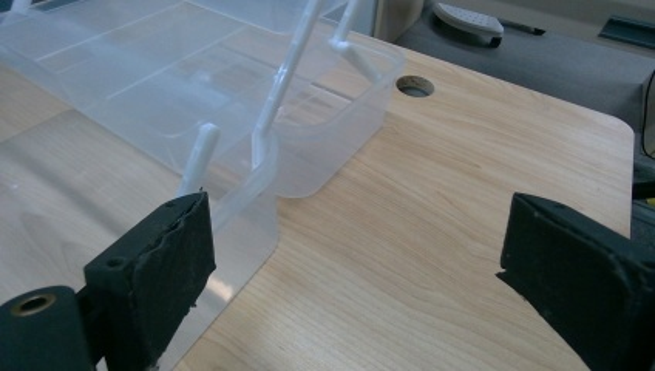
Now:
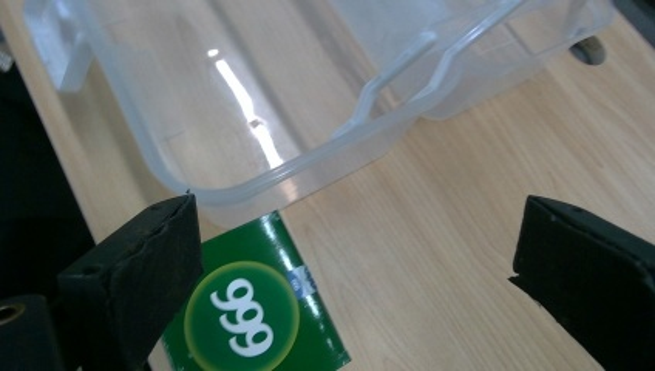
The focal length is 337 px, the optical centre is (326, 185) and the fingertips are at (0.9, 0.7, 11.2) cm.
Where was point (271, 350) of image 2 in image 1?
out of view
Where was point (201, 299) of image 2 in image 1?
out of view
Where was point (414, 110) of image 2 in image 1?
[250, 194]
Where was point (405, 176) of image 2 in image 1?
[304, 260]
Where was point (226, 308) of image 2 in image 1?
out of view
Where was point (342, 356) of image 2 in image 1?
out of view
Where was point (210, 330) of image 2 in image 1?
out of view
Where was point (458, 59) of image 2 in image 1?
[268, 135]
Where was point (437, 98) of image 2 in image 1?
[268, 175]
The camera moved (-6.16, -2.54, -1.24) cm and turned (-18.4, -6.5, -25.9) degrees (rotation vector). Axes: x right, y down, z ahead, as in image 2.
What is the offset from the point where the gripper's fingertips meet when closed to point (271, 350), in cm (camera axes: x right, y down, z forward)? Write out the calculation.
In image 1: out of view, so can't triangulate
Depth by eye ~ 15.8 cm
Right of the camera = (x - centre x) * depth / focal length = (271 - 326) * 15.8 / 337 = -2.6 cm
Down from the camera = (y - centre y) * depth / focal length = (350 - 185) * 15.8 / 337 = 7.7 cm
From the fingertips = (right, down, depth) - fingertips = (-2.6, 7.7, 15.8) - (0.9, 0.7, 11.2) = (-3.5, 7.0, 4.6) cm
Would closing now pinch that exact spot? no
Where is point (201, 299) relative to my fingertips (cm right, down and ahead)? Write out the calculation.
In image 1: out of view, so can't triangulate
Depth by eye ~ 16.1 cm
Right of the camera = (x - centre x) * depth / focal length = (201 - 326) * 16.1 / 337 = -6.0 cm
Down from the camera = (y - centre y) * depth / focal length = (299 - 185) * 16.1 / 337 = 5.4 cm
From the fingertips = (right, down, depth) - fingertips = (-6.0, 5.4, 16.1) - (0.9, 0.7, 11.2) = (-6.9, 4.7, 4.9) cm
Would closing now pinch that exact spot? no
